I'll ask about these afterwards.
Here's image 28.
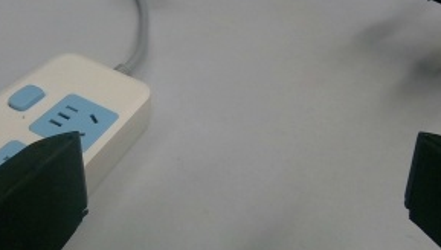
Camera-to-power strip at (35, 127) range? As far as I can tell, the power strip at (35, 127) is 6.7 in from the camera.
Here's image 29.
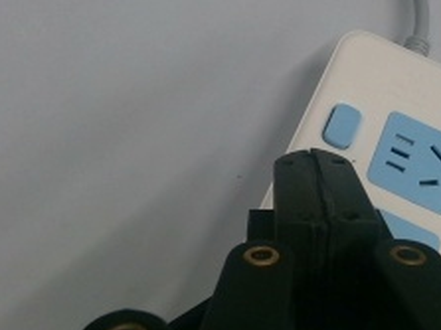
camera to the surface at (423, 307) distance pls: The range from the camera to the surface at (423, 307) is 2.3 in.
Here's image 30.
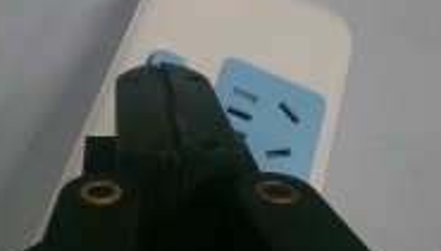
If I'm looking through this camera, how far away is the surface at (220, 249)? From the lens, the surface at (220, 249) is about 3.3 in away.
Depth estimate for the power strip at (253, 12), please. The power strip at (253, 12) has a depth from the camera of 6.9 in.
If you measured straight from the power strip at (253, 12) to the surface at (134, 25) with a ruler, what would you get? The estimated distance from the surface at (134, 25) to the power strip at (253, 12) is 1.6 in.
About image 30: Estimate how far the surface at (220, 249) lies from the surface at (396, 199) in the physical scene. The segment joining the surface at (396, 199) and the surface at (220, 249) has a length of 5.4 in.
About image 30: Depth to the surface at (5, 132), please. The surface at (5, 132) lies at roughly 6.4 in from the camera.
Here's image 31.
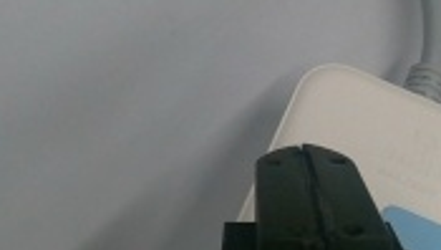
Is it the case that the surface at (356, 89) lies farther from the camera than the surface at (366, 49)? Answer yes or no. no
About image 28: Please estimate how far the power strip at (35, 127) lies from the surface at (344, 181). The segment joining the power strip at (35, 127) and the surface at (344, 181) has a length of 7.6 in.
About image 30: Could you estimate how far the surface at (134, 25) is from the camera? Along the camera's viewing axis, the surface at (134, 25) is 6.2 in out.
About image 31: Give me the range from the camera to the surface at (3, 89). The camera's distance to the surface at (3, 89) comes out to 6.7 in.
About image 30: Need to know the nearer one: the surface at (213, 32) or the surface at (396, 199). From the camera's viewpoint, the closer of the surface at (213, 32) and the surface at (396, 199) is the surface at (213, 32).
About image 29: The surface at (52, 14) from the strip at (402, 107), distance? As the crow flies, the surface at (52, 14) to the strip at (402, 107) is 6.7 in.
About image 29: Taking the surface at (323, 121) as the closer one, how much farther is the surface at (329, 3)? From the camera, the surface at (329, 3) is more distant than the surface at (323, 121) by 2.2 in.
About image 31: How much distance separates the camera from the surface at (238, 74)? The distance from the camera to the surface at (238, 74) is 7.0 in.
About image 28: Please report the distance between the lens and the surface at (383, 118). The estimated depth of the surface at (383, 118) from the camera is 11.1 in.
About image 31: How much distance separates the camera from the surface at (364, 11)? The range from the camera to the surface at (364, 11) is 7.5 in.
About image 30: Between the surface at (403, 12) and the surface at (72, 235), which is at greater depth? Of the surface at (403, 12) and the surface at (72, 235), the camera is farther from the surface at (403, 12).
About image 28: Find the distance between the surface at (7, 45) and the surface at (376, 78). distance from the surface at (7, 45) to the surface at (376, 78) is roughly 12.8 in
